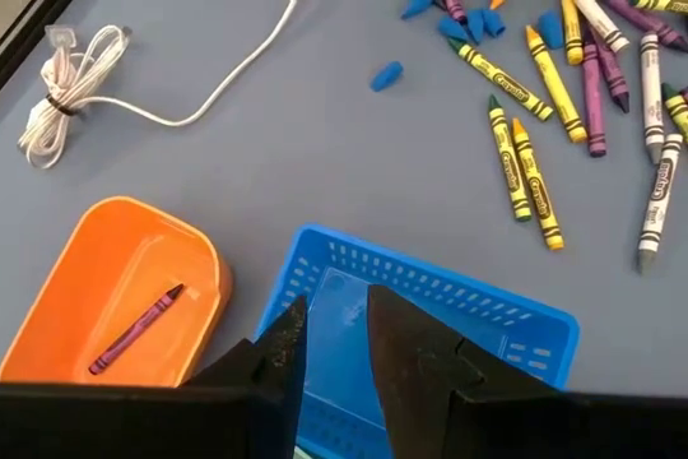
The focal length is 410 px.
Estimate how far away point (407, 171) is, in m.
0.292
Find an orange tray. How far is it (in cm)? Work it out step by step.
Location: (82, 281)
Edge pixels: (47, 278), (198, 358)
Apparent size = √((198 - 47)² + (358 - 278)²) = 171 px
Actual size ≈ 10.9 cm
Distance = focal length · actual size / apparent size = 410 · 10.9 / 171 = 26.1 cm
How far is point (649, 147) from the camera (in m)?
0.261
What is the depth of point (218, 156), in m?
0.324
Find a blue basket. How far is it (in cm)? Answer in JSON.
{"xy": [475, 313], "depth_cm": 25.0}
